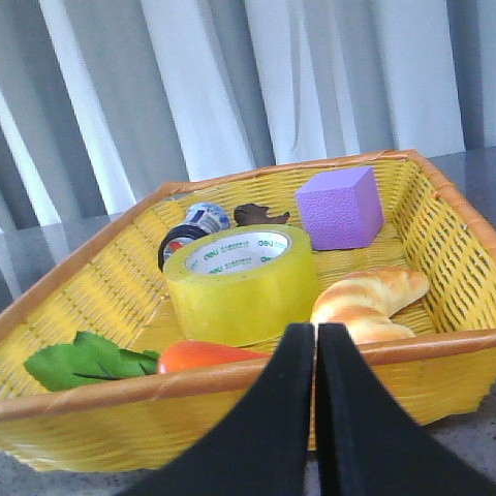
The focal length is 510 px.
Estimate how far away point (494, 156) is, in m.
0.695
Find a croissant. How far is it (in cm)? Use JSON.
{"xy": [369, 300], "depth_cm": 30.6}
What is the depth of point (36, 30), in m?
0.716
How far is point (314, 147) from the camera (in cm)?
74.9
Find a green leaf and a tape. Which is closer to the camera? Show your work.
Green leaf: at (82, 360), depth ≈ 26.6 cm
Tape: at (241, 284), depth ≈ 33.5 cm
Compare the depths: 26.6 < 33.5
Closer to the camera: green leaf
